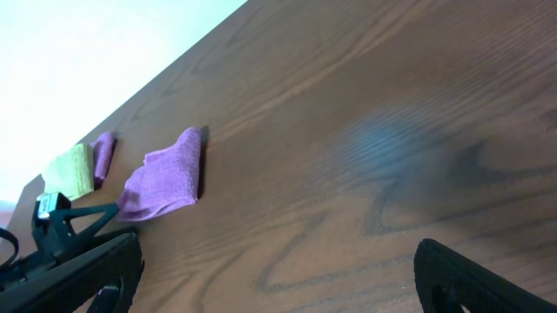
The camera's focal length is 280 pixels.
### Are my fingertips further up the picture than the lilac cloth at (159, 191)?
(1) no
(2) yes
1

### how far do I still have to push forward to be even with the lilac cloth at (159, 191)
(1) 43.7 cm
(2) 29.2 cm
2

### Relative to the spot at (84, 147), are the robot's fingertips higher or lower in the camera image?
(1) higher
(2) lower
2

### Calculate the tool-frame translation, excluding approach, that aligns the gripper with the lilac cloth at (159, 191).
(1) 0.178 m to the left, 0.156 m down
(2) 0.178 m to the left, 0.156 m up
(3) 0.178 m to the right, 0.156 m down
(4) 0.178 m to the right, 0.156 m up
1

